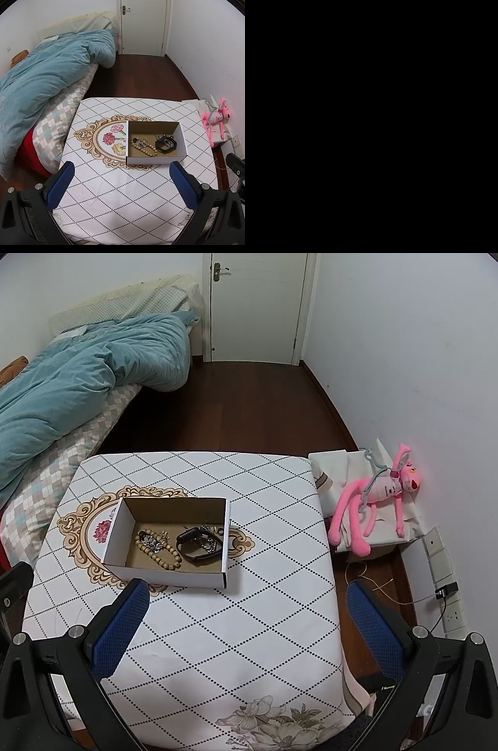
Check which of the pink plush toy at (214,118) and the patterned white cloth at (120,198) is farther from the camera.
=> The pink plush toy.
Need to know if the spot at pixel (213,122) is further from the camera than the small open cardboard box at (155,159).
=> Yes.
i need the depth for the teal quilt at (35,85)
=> 0.353 m.
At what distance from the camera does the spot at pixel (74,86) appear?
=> 0.575 m.
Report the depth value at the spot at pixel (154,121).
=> 0.360 m.
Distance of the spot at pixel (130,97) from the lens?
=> 1.230 m.
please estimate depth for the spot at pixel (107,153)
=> 0.369 m.
